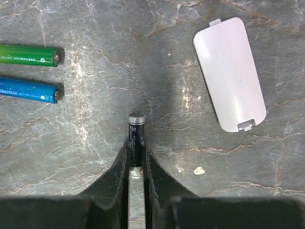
### Find the distance between the green battery @ <19, 54> and the blue battery @ <21, 89>. (Unit: centimeters) Leave out the unit.
1.9

### Is the spot at pixel <280, 139> nearer the camera than the green battery @ <19, 54> is? Answer yes or no.
no

### What distance separates the dark blue-purple battery @ <136, 138> from the white battery cover @ <229, 72>? (Unit: centimeters) Leave out the unit.
6.4

### Measure the straight-line distance from the spot at pixel <280, 139> to the spot at pixel <29, 136>. (Unit: centimeters) Leave out the unit.
16.2

